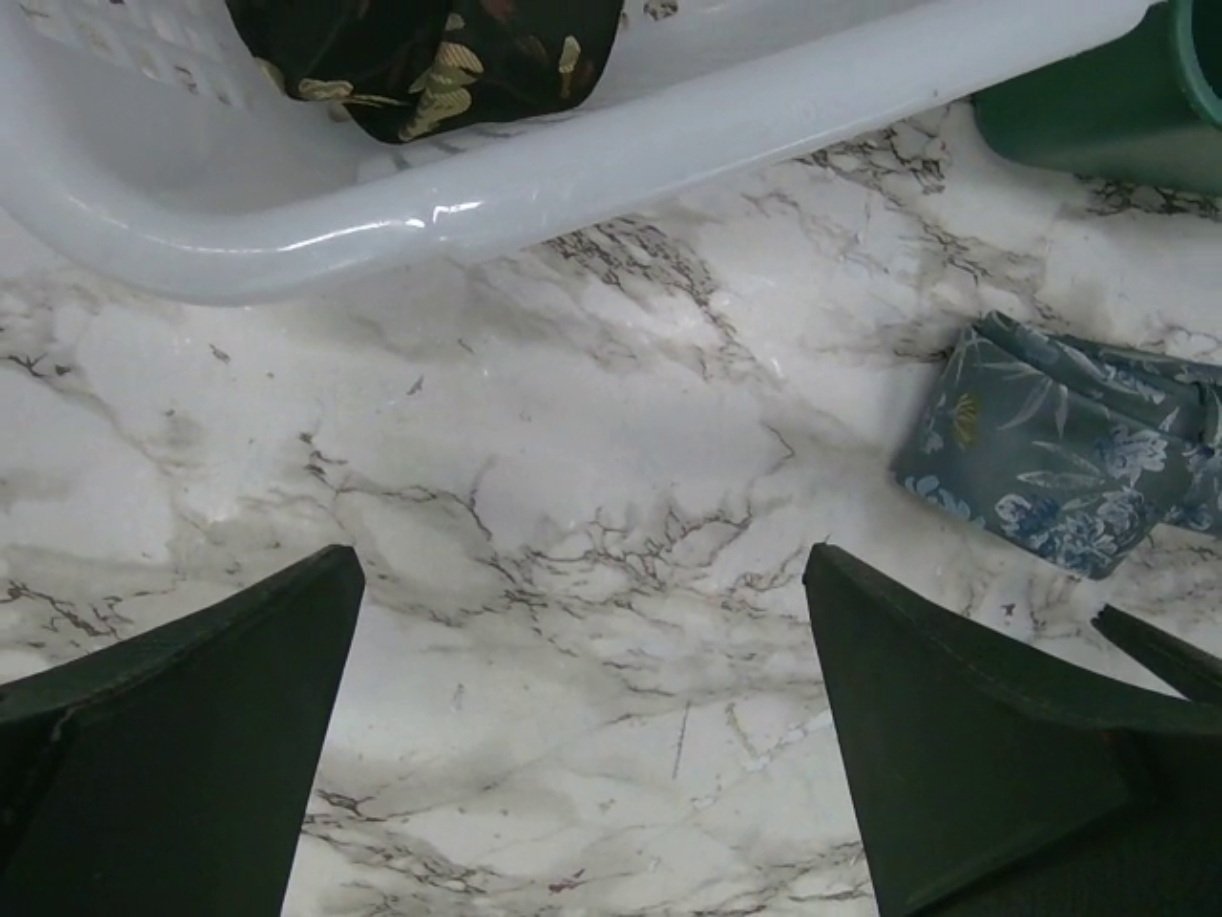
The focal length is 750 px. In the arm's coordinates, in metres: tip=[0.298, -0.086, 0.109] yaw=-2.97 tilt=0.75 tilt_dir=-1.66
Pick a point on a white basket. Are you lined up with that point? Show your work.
White basket: pixel (575, 172)
Where the gripper would land if lowered straight down: (526, 479)
Offset right in the image ~ -0.003 m
Offset up in the image ~ 0.072 m
Image right, in the arm's axes = (cos(yaw), sin(yaw)) = (cos(-2.97), sin(-2.97)) = (-0.985, -0.171)
Image up, in the arm's axes = (-sin(yaw), cos(yaw)) = (0.171, -0.985)
Move = offset right * image right + offset up * image up = -0.003 * (-0.985, -0.171) + 0.072 * (0.171, -0.985) = (0.015, -0.070) m
Goal = tip + move = (0.298, -0.086) + (0.015, -0.070) = (0.313, -0.156) m
Distance to move = sqrt(0.015**2 + (-0.070)**2) = 0.072 m
Lined up (within 0.02 m)? 0.072 >= 0.02, so no
